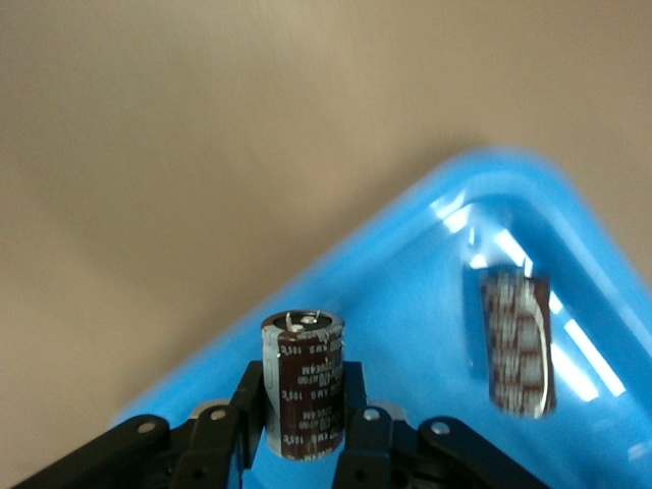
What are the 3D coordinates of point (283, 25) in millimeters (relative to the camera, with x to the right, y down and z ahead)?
(-22, -107, 187)

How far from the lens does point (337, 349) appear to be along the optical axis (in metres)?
0.134

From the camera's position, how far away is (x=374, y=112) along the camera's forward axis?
18.9cm

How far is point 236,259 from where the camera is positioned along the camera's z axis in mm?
208

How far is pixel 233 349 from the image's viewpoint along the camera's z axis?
0.589 ft

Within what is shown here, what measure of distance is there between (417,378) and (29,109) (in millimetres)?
249

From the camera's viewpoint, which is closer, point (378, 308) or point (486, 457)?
point (486, 457)

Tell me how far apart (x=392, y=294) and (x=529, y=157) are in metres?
0.092

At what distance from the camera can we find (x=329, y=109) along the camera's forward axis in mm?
191

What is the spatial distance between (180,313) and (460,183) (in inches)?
6.25

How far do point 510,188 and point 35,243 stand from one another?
0.247m

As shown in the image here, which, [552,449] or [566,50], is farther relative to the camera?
[552,449]

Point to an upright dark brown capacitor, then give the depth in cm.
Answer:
(303, 387), 12.7 cm

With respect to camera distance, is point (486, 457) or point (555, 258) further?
point (555, 258)

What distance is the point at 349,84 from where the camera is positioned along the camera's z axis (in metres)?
0.188

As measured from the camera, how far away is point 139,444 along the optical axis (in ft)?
0.335

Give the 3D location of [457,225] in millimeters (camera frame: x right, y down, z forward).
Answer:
(62, -11, 189)

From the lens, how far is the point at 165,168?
0.672 ft
